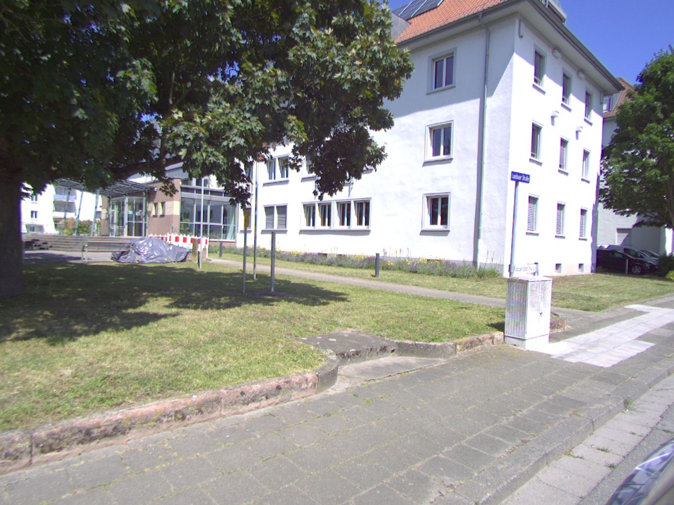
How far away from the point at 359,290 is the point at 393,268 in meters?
7.83

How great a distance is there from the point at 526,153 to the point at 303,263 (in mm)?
11006

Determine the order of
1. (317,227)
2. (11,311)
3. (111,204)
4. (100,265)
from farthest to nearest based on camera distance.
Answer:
(111,204) > (317,227) > (100,265) > (11,311)

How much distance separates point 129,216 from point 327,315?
3031cm

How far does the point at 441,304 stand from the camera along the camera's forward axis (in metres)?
9.30

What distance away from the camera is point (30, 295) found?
331 inches

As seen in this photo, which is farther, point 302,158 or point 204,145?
point 302,158

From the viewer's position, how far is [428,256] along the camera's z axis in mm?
20247

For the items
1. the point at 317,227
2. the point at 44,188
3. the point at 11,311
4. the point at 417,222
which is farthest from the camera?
the point at 317,227

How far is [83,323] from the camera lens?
18.9ft

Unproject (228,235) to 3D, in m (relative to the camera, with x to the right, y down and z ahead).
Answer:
(-8.02, -1.24, 31.81)

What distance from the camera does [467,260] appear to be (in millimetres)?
18730

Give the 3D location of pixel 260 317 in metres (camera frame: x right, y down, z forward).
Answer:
(-1.15, 0.94, 6.52)

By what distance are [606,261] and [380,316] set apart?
1153 inches

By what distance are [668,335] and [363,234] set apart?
608 inches

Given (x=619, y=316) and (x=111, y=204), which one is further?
(x=111, y=204)

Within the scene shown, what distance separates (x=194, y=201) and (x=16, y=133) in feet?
77.0

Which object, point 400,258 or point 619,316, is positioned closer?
point 619,316

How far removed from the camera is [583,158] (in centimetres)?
2380

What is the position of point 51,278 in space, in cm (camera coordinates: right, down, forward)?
(-796, 71, 1159)

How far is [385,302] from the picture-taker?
8.82 m

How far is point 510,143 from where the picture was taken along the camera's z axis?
17.8 metres

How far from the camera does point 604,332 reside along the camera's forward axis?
8.22m
